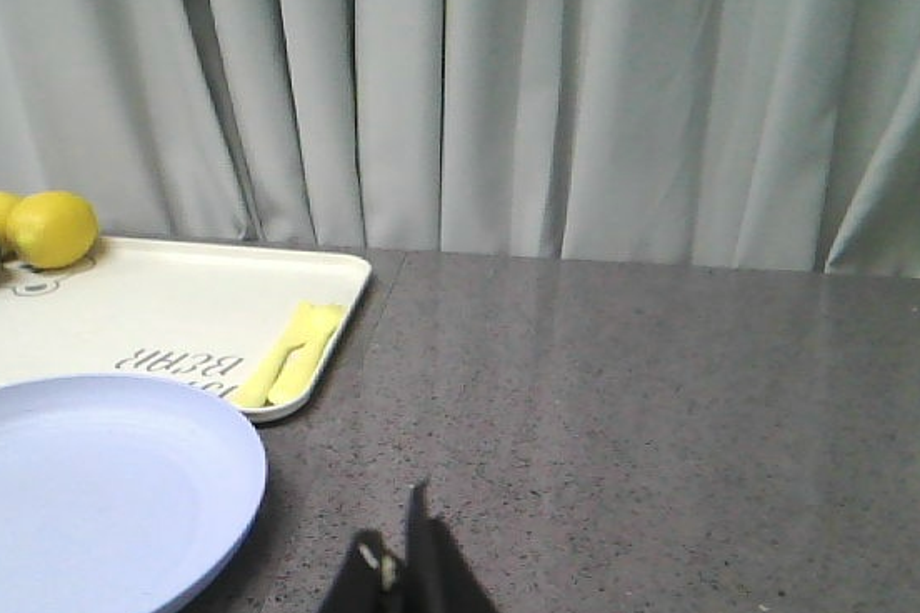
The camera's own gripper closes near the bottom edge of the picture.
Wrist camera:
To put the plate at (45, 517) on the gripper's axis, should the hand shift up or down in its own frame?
Down

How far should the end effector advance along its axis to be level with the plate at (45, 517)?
27.4 centimeters

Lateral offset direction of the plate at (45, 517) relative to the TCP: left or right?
Left

